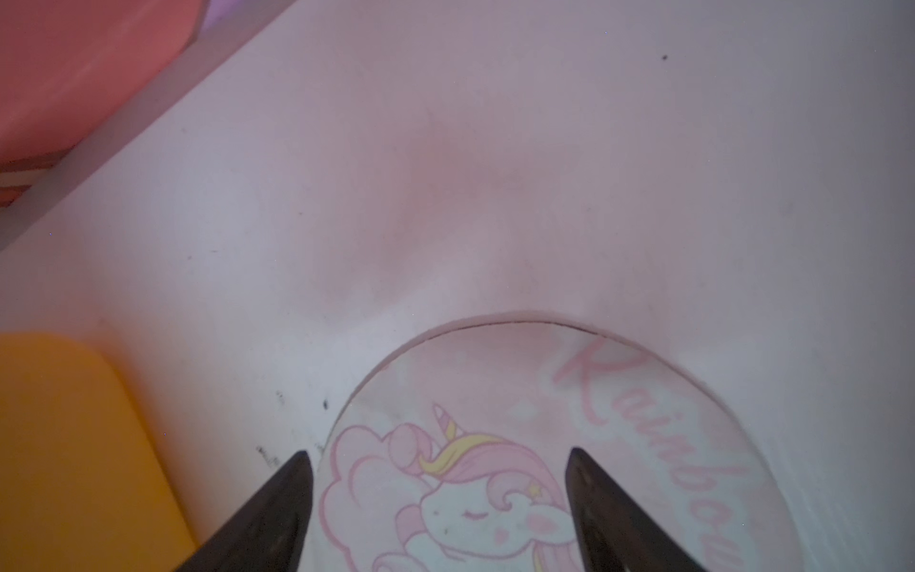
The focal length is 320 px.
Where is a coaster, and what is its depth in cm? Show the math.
Pixel: (440, 487)
Endpoints: (327, 447), (752, 447)
Size in the image = 752 - 327 = 425 px
Physical size: about 15.7 cm
Depth = focal length * physical size / size in the image = 320 * 15.7 / 425 = 11.8 cm
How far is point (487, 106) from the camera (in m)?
0.118
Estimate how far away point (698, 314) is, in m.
0.108
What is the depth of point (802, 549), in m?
0.105
